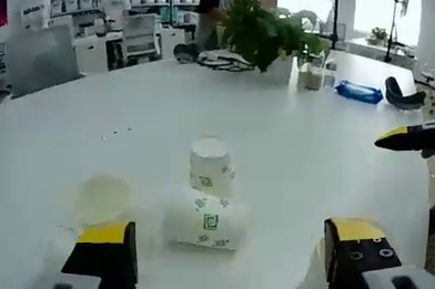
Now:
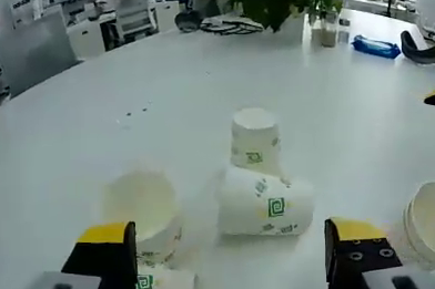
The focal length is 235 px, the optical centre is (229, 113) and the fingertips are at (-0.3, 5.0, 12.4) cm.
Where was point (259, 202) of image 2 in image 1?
[196, 215]
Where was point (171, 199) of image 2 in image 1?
[125, 203]
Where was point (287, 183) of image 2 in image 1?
[226, 203]
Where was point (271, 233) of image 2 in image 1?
[207, 244]
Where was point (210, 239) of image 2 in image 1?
[158, 243]
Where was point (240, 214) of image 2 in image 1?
[180, 224]
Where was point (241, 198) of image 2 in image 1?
[183, 211]
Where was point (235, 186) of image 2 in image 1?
[180, 201]
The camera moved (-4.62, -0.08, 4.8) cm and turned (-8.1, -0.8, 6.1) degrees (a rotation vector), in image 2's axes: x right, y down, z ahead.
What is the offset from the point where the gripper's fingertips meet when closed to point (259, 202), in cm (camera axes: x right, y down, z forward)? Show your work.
In image 1: (196, 215)
Lens distortion: too large to triangulate
Estimated depth ~ 19.1 cm
Right of the camera ~ 2.5 cm
Down from the camera ~ 7.6 cm
Offset = (right, down, depth) - fingertips = (2.5, 7.6, 19.1) - (-0.3, 5.0, 12.4) = (2.8, 2.6, 6.7) cm
Between the fingers? no
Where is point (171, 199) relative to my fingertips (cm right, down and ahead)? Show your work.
In image 1: (125, 203)
Lens distortion: too large to triangulate
Estimated depth ~ 17.4 cm
Right of the camera ~ -4.6 cm
Down from the camera ~ 6.9 cm
Offset = (right, down, depth) - fingertips = (-4.6, 6.9, 17.4) - (-0.3, 5.0, 12.4) = (-4.3, 1.9, 5.0) cm
Between the fingers? no
